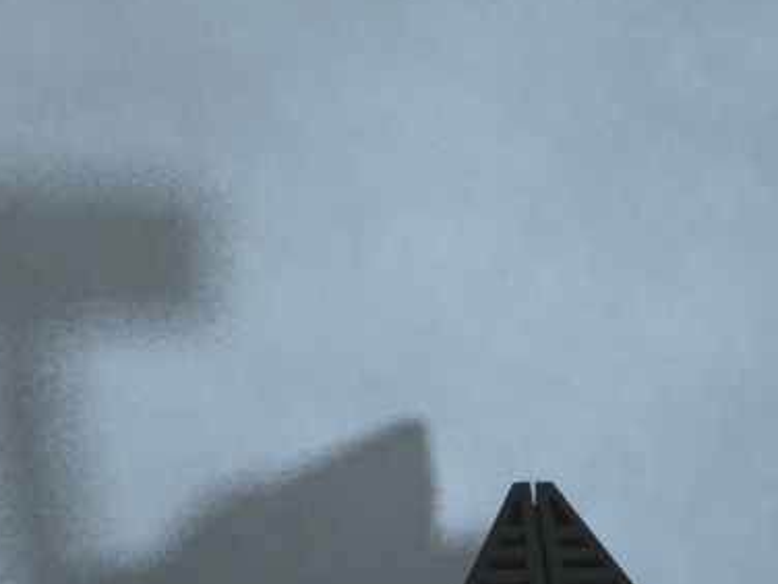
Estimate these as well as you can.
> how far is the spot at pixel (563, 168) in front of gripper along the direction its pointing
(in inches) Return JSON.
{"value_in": 4.3}
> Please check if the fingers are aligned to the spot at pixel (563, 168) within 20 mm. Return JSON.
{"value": false}
